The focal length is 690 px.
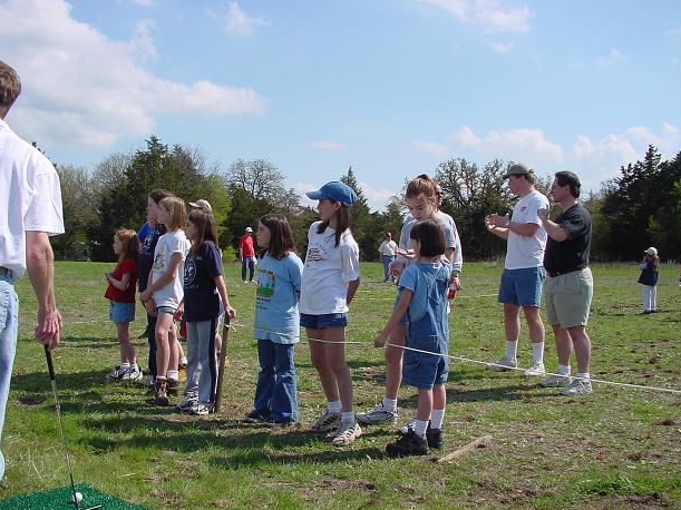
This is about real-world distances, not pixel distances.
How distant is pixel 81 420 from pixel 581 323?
16.3 ft

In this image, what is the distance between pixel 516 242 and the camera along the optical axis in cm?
814

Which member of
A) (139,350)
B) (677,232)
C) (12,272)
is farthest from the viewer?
(677,232)

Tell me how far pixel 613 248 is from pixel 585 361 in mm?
64259

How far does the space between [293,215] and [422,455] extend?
67096 mm

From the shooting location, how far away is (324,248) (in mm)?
5754

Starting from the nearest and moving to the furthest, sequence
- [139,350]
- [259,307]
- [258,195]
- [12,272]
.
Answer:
[12,272] → [259,307] → [139,350] → [258,195]

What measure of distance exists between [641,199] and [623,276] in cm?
3350

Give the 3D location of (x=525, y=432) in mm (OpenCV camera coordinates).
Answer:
(1543, 1483, 5771)

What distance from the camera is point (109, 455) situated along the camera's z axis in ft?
16.8

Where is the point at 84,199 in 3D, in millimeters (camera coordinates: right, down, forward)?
(-27072, -5824, 73248)

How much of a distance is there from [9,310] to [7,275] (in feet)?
0.53

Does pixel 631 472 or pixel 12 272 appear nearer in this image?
pixel 12 272

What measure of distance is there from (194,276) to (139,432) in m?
1.54

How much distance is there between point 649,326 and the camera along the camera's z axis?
44.2ft

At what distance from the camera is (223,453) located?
17.1 feet

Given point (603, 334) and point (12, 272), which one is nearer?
point (12, 272)

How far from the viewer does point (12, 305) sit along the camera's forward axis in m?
3.21

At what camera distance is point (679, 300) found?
2047cm

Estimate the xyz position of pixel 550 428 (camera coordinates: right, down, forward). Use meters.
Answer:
(1.79, 1.48, 5.90)

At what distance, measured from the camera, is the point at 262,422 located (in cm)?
614

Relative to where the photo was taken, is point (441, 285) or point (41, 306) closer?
point (41, 306)

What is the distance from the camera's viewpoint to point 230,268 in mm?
40626
